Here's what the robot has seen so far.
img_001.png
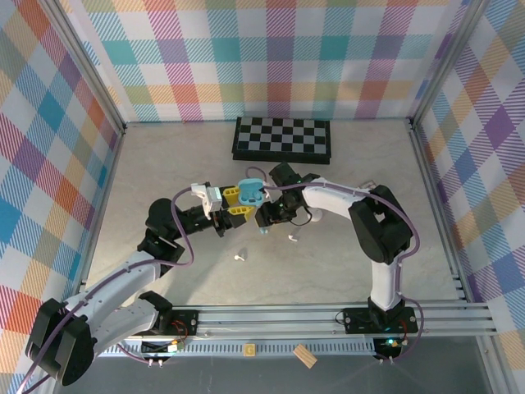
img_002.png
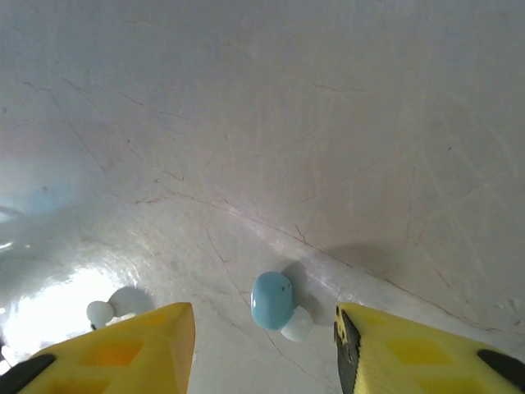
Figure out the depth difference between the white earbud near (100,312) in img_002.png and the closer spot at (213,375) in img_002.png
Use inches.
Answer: 1.0 inches
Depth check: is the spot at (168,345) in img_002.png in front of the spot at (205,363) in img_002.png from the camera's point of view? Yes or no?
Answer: Yes
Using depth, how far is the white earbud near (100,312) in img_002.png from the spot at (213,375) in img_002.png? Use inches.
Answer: 2.9 inches
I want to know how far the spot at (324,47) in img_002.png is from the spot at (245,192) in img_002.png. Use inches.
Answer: 2.3 inches
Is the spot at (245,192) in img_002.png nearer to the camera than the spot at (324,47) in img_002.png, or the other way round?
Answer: The spot at (324,47) in img_002.png
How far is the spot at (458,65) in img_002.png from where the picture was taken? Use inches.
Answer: 3.4 inches
